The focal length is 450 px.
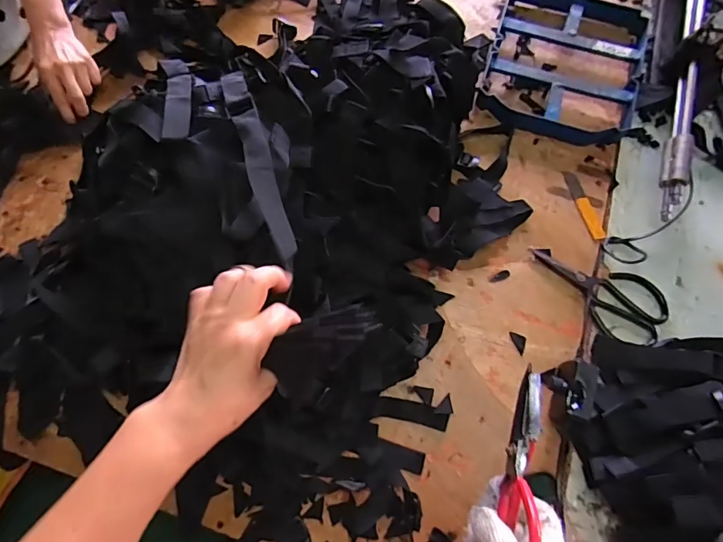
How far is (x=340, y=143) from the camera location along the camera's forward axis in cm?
50.8

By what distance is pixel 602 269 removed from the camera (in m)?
0.614

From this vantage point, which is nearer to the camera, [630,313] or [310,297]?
[310,297]

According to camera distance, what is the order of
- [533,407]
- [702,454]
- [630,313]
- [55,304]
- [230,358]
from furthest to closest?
[630,313] → [55,304] → [702,454] → [533,407] → [230,358]

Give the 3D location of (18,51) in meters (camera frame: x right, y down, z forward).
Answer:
(-0.567, -0.361, 0.723)

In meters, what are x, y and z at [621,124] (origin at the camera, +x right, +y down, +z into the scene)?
(0.375, -0.211, 0.675)

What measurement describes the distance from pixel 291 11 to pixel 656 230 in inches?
25.57

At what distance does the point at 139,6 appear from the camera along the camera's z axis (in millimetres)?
727

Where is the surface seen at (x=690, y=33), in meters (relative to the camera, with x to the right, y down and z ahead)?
(0.467, -0.337, 0.671)

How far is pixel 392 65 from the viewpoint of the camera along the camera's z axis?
1.791 feet

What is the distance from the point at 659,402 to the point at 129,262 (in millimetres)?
604

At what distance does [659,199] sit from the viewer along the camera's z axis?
0.626 metres

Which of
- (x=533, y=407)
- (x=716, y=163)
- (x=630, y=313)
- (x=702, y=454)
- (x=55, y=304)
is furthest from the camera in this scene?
(x=716, y=163)

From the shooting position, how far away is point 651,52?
2.336 feet

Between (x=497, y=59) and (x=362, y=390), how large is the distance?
0.537 meters

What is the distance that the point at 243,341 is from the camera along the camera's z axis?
31.5 cm

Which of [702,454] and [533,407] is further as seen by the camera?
[702,454]

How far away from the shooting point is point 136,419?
309 mm

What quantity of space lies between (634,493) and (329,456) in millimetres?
328

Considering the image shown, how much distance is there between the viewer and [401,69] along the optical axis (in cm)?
54.5

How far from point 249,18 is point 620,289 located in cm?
70.8

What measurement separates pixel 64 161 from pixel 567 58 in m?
0.783

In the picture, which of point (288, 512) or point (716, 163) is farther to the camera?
point (716, 163)
